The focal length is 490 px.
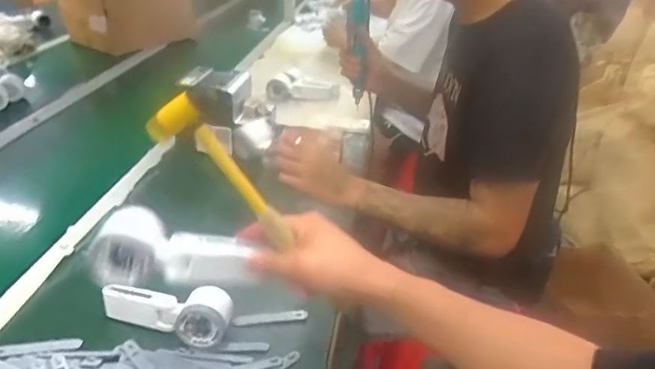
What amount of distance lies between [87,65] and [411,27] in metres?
1.219

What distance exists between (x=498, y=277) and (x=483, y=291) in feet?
0.138

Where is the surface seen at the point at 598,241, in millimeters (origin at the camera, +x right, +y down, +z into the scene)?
(987, 209, 1798)

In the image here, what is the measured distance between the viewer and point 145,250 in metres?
0.448

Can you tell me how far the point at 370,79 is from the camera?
1081 millimetres

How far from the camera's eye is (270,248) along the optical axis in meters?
0.494

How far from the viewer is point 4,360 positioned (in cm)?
55.5

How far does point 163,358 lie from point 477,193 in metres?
0.496

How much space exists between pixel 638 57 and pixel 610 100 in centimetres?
28.5

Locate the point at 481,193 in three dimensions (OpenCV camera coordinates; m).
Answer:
(0.235, 0.013, 0.753)

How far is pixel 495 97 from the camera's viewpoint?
77.4cm

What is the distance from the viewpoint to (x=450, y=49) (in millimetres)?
839

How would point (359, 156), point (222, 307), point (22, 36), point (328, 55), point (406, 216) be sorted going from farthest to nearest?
point (328, 55) → point (22, 36) → point (359, 156) → point (406, 216) → point (222, 307)

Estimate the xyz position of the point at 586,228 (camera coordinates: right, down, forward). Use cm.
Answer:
(95.1, 16.1, 181.4)

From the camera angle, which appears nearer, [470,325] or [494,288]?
[470,325]

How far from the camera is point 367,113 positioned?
46.45 inches

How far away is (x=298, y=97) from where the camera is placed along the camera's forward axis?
1.321 meters

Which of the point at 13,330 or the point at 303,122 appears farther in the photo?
the point at 303,122

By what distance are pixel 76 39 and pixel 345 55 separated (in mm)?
1139

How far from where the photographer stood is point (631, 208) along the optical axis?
177.3 cm

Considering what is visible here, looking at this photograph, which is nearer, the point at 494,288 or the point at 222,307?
the point at 222,307

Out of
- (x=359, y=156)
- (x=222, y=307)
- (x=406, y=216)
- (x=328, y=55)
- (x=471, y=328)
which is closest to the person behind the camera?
(x=471, y=328)

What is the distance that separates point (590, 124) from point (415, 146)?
3.550 feet
